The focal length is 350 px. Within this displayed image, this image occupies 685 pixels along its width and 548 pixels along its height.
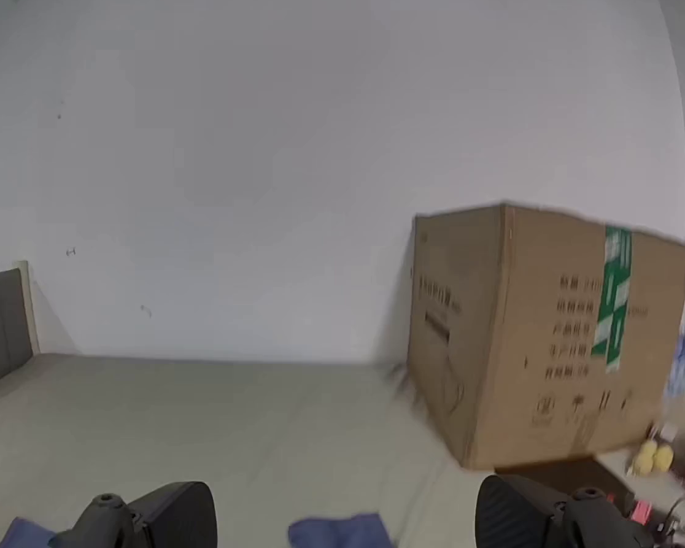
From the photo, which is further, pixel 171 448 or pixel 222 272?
pixel 222 272

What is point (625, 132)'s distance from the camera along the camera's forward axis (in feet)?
3.562

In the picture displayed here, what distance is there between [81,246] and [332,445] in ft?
3.760

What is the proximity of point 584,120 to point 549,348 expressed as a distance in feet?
3.548

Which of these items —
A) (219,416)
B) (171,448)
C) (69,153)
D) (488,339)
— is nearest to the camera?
(488,339)

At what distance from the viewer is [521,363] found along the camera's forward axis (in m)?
0.547

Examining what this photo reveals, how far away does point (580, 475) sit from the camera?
511 mm

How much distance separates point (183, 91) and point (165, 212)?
426 millimetres

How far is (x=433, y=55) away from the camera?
1.041 meters

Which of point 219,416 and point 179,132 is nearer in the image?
point 219,416

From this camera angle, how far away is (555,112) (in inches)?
42.29

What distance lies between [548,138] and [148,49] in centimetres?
148.3

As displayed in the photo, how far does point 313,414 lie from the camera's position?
2.583ft

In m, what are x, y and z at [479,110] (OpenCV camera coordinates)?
(0.458, -0.575, 1.072)

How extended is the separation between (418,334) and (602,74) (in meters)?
1.348

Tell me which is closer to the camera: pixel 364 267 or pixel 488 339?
pixel 488 339

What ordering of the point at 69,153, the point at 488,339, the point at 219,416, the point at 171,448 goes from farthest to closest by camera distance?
the point at 69,153 → the point at 219,416 → the point at 171,448 → the point at 488,339

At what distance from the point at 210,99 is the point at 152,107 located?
220 millimetres

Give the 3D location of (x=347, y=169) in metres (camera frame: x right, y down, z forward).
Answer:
(0.015, -0.337, 1.091)

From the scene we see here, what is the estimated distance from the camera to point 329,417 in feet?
2.546

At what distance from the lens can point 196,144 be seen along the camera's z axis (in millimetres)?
1059

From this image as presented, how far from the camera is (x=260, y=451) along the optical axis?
62.3cm

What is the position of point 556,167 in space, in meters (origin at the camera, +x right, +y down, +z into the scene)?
(0.777, -0.420, 1.105)
